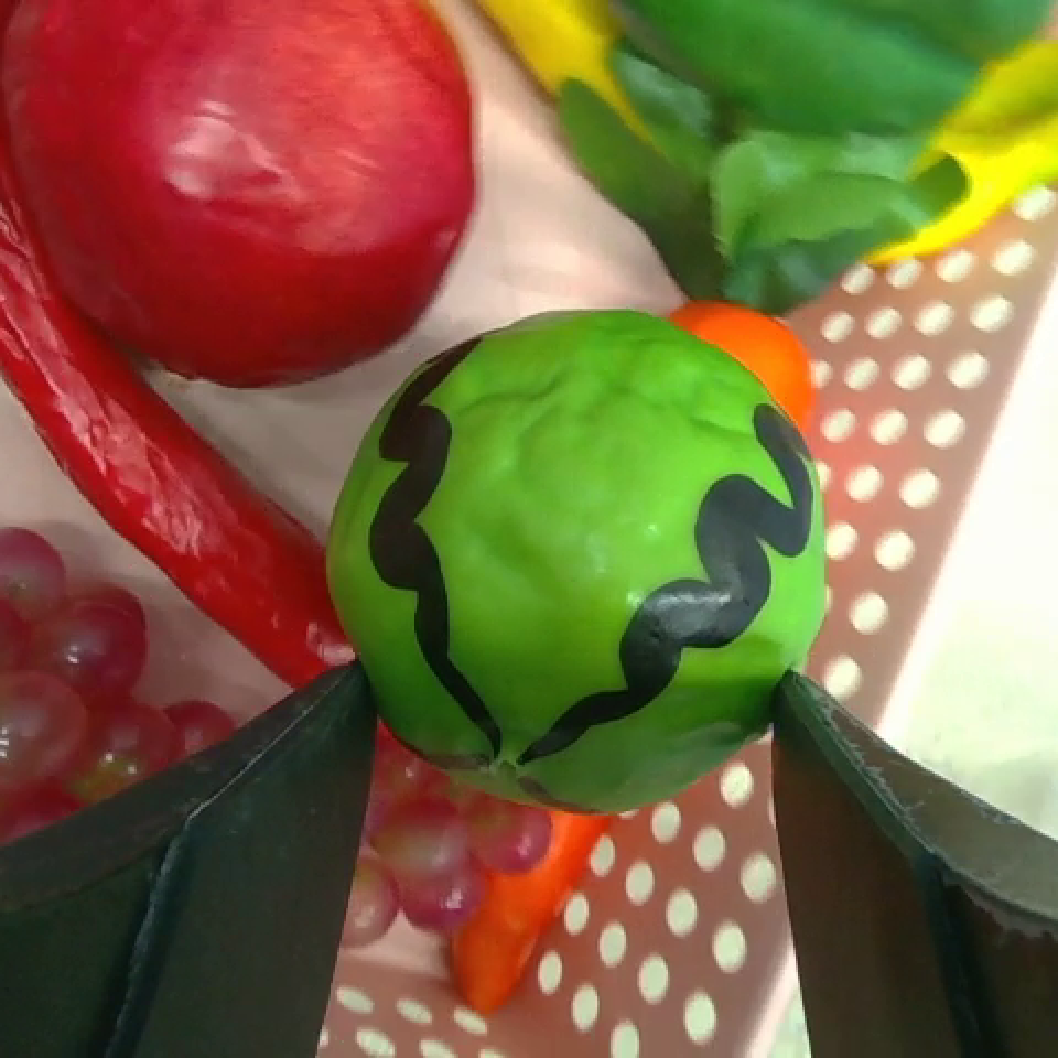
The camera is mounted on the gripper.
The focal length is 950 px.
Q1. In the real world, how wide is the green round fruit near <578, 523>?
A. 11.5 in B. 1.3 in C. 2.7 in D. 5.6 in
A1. C.

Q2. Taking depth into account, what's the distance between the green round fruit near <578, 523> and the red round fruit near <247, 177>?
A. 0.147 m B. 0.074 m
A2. B.

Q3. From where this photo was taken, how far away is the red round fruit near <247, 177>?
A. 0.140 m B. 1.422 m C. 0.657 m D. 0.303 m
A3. A.

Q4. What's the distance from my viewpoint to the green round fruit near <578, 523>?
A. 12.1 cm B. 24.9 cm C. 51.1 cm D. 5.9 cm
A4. A.

